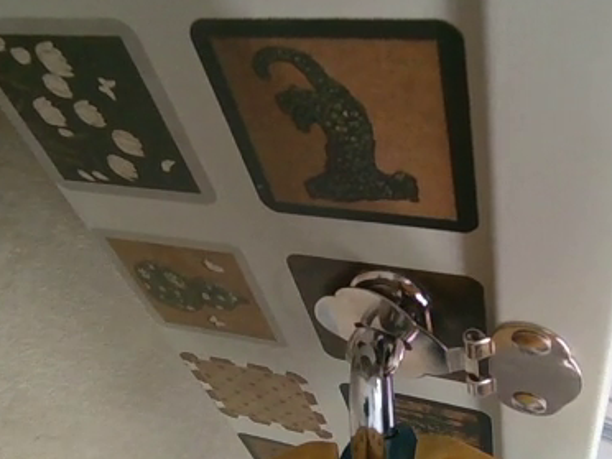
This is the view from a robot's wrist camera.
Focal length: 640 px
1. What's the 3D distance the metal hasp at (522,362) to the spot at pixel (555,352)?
About 0.2 inches.
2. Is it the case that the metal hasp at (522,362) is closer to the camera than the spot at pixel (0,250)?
Yes.
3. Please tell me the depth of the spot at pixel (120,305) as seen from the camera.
About 6.6 inches.
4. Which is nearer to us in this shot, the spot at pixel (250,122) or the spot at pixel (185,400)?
The spot at pixel (250,122).
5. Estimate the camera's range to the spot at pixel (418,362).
About 3.6 inches.
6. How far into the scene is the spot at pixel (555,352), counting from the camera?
About 3.1 inches.
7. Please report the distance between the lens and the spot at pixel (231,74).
About 2.8 inches.
